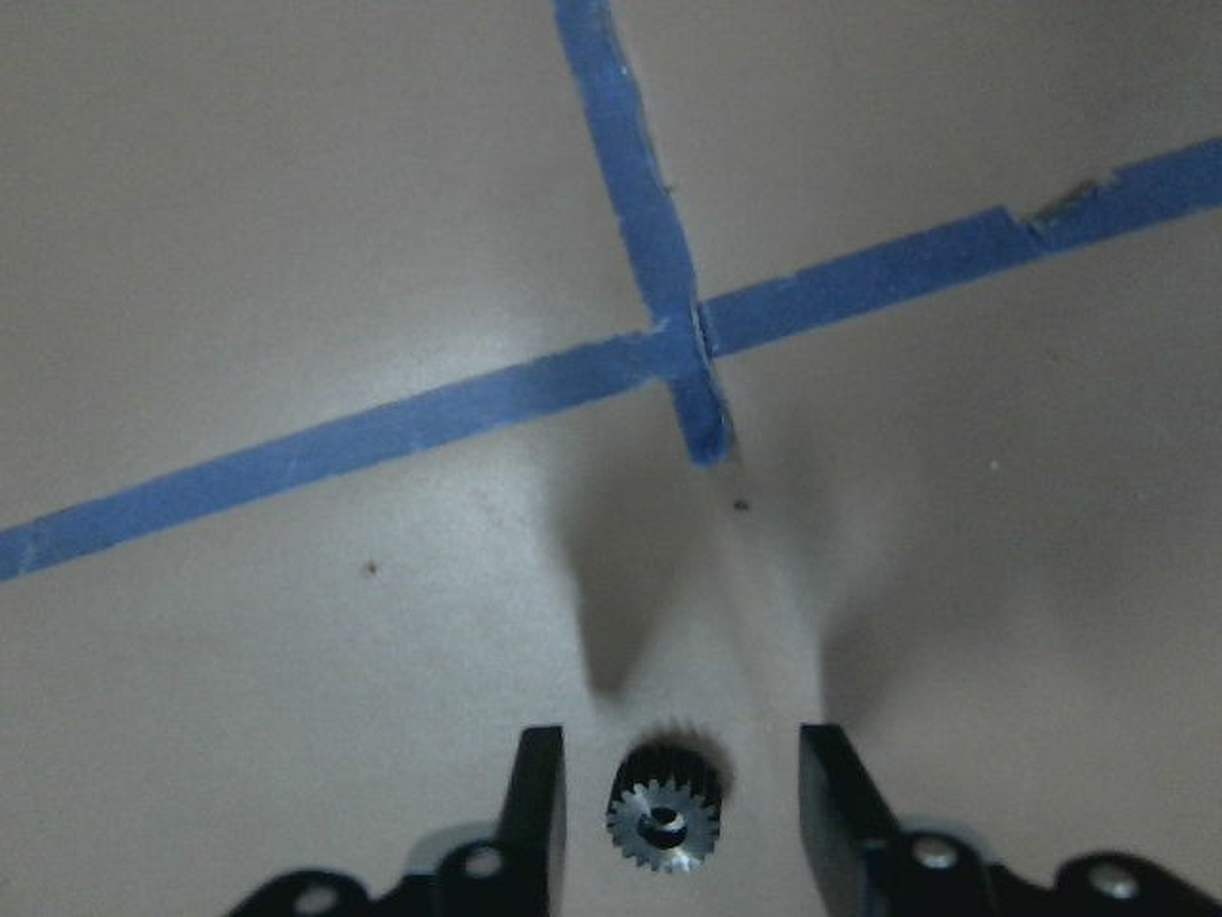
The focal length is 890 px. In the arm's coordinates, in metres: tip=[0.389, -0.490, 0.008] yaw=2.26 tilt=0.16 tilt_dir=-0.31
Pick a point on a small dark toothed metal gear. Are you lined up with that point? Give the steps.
Small dark toothed metal gear: pixel (663, 812)
Going straight down, the gripper lands at: (684, 748)
Error right in the picture ≈ -0.004 m
Error up in the picture ≈ -0.012 m
Picture right, in the arm's axes = (cos(yaw), sin(yaw)) = (cos(2.26), sin(2.26)) = (-0.636, 0.772)
Picture up, in the arm's axes = (-sin(yaw), cos(yaw)) = (-0.772, -0.636)
Move = error right · picture right + error up · picture up = -0.004 · (-0.636, 0.772) + (-0.012) · (-0.772, -0.636) = (0.012, 0.005) m
Goal = tip + move = (0.389, -0.490) + (0.012, 0.005) = (0.401, -0.485) m
Length of the move = √(0.012² + 0.005²) = 0.013 m
Lined up (within 0.02 m)? 0.013 < 0.02, so yes
